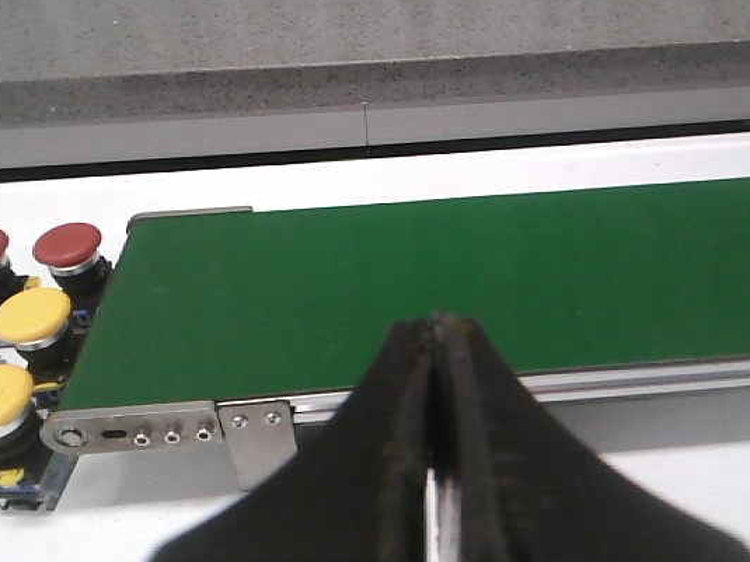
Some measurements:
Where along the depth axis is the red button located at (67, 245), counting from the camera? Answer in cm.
Somewhere near 41.3 centimeters.
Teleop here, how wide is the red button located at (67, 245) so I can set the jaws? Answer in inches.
1.5 inches or so.
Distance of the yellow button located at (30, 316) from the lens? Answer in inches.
14.5 inches from the camera.
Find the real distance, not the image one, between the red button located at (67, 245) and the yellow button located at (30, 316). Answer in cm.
Straight line: 5.8 centimeters.
